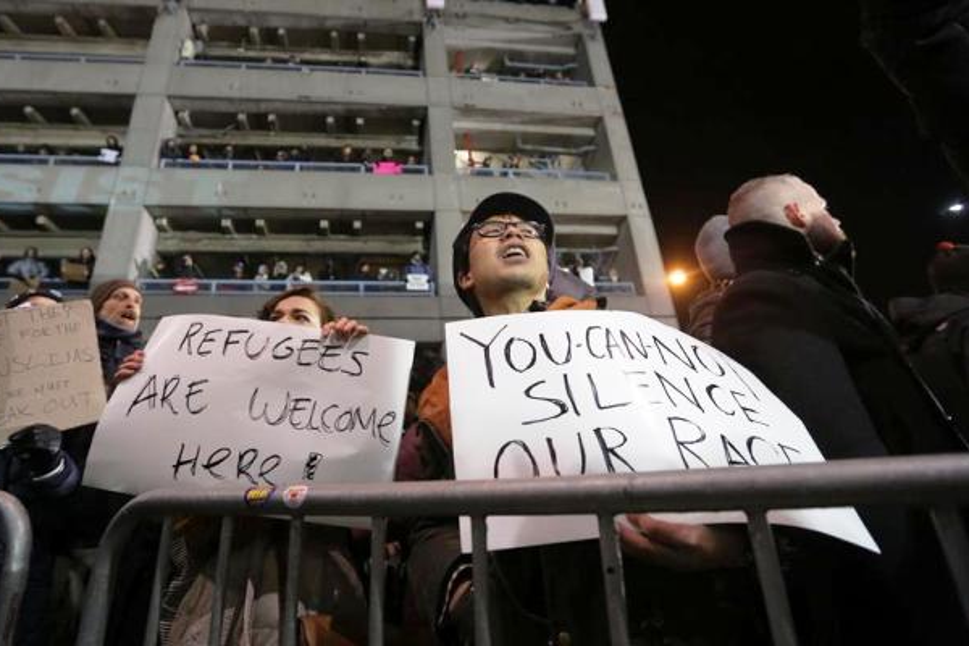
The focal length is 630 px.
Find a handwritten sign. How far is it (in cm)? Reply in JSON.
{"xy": [612, 412], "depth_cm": 108.6}
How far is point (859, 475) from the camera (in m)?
0.827
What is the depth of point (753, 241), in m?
1.460
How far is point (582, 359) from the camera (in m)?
1.172
